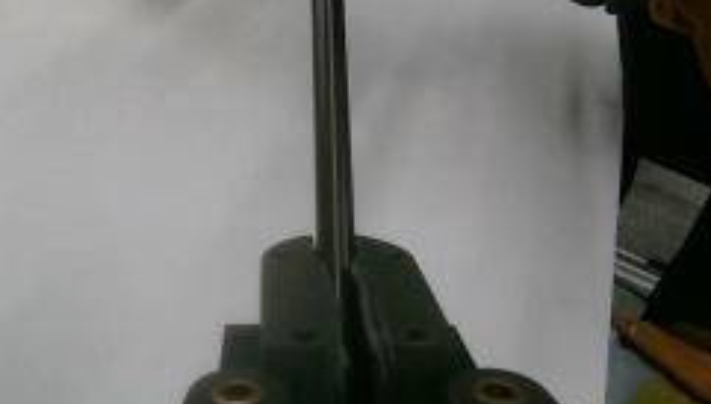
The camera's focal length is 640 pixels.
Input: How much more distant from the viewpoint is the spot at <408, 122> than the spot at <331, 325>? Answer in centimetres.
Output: Approx. 26.5 centimeters.
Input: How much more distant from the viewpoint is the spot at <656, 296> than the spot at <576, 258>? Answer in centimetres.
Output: Approx. 24.6 centimeters.
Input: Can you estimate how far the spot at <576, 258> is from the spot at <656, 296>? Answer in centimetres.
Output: Approx. 28.9 centimeters.
